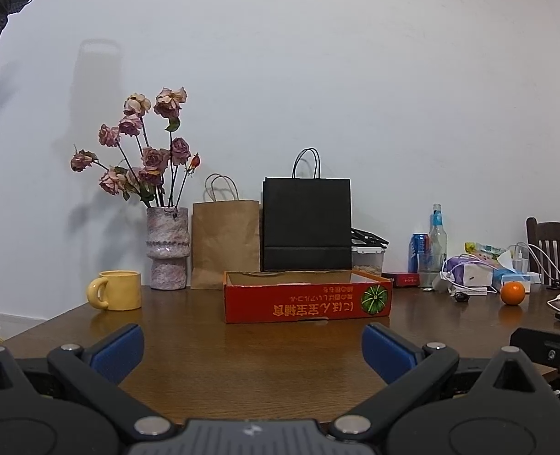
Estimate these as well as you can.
Input: Between the spot at (469, 374) and the spot at (298, 88), which is at greater depth? Answer in JSON.
Output: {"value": "spot at (298, 88)"}
Input: How far off is the spot at (217, 31) from whoever took this picture? Answer in cm. Answer in JSON.
Output: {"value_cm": 106.8}
Input: How far away from the viewer does the spot at (203, 291) sit? Answer in cm. Answer in JSON.
Output: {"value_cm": 92.1}
Input: Could you tell me how far apart the spot at (233, 227) and the spot at (303, 94) really are? Answer in cm. Answer in JSON.
Output: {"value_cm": 50.4}
Input: Estimate the camera's range to the spot at (303, 94). Answer in cm. Answer in JSON.
Output: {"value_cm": 108.5}
Input: Please report the distance between the lens and the spot at (86, 97). Answer in cm. Answer in JSON.
Output: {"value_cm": 102.6}
Input: For this image, determine the depth of the spot at (233, 227). Answer in cm. Answer in JSON.
Output: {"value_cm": 99.5}
Input: What distance separates the spot at (217, 31) from the spot at (298, 88)? Answer in cm. Answer in JSON.
Output: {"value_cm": 36.8}
